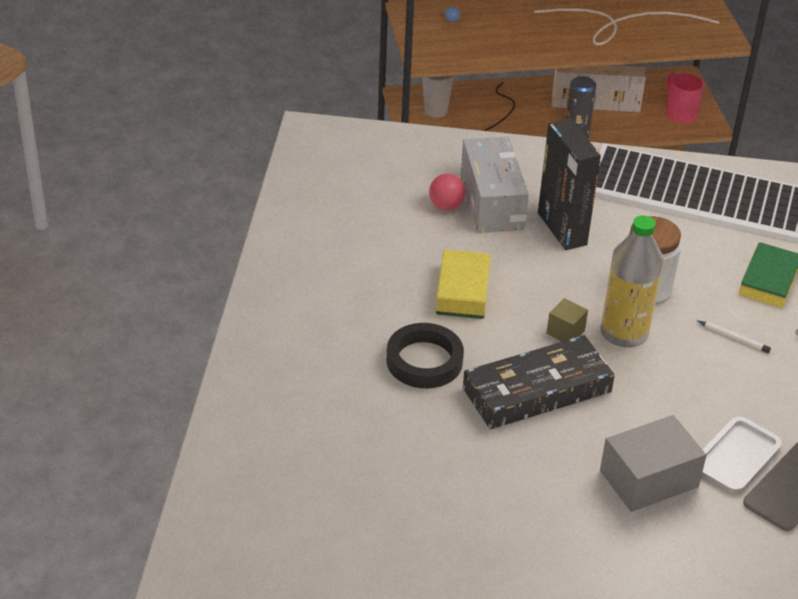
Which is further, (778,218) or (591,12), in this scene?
(591,12)

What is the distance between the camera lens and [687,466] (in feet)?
6.55

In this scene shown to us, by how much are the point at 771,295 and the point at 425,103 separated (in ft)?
3.91

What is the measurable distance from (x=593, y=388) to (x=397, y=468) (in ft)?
0.98

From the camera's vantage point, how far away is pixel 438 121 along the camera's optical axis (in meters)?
3.31

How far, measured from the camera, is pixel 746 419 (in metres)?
2.12

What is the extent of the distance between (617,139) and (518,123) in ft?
0.69

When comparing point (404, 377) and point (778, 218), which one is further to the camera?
point (778, 218)

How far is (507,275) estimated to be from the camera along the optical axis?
2.34m

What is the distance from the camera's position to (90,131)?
12.981ft

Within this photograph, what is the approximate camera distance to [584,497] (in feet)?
6.63

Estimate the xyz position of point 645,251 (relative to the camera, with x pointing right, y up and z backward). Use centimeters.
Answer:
(33.4, 6.5, -213.2)

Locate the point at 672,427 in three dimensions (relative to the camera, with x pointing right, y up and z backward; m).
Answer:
(0.353, -0.165, -2.032)

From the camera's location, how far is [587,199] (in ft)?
7.65

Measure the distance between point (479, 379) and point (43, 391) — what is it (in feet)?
4.71

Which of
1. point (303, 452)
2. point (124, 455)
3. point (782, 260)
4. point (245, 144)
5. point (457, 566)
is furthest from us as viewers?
point (245, 144)

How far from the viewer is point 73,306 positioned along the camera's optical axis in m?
3.47
